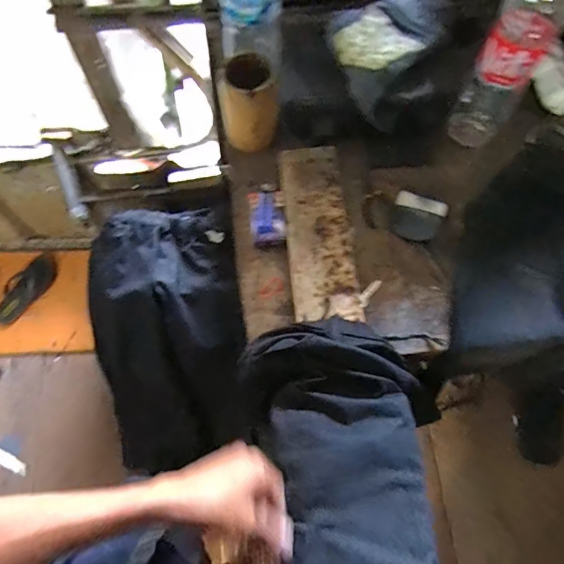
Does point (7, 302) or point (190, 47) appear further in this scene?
point (7, 302)

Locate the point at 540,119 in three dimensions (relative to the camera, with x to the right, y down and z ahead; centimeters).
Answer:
(46.9, -29.5, 78.6)

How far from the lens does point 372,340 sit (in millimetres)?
601

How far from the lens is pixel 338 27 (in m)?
0.747

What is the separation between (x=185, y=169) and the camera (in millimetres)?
1228

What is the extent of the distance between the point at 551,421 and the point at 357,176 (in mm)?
1088

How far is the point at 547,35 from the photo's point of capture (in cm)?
61.6

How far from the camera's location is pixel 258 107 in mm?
683

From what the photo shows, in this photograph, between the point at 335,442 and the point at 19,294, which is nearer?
the point at 335,442

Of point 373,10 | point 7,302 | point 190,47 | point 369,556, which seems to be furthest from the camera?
point 7,302

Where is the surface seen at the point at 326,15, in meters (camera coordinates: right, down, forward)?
(0.087, -0.523, 0.851)

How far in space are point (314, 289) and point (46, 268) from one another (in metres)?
1.206

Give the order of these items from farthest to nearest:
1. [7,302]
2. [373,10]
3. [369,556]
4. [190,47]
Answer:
1. [7,302]
2. [190,47]
3. [373,10]
4. [369,556]

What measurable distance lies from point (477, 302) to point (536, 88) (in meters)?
0.442

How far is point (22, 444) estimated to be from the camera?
138.8cm

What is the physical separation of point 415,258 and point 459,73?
30.5 centimetres

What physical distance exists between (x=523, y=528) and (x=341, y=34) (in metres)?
1.400

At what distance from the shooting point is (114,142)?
1225 mm

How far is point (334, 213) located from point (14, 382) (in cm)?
128.5

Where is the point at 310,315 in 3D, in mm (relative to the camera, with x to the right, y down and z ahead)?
(42, 50, 640)

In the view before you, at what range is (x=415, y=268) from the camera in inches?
27.20

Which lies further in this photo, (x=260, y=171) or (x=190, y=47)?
(x=190, y=47)

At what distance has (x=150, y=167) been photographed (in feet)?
4.078
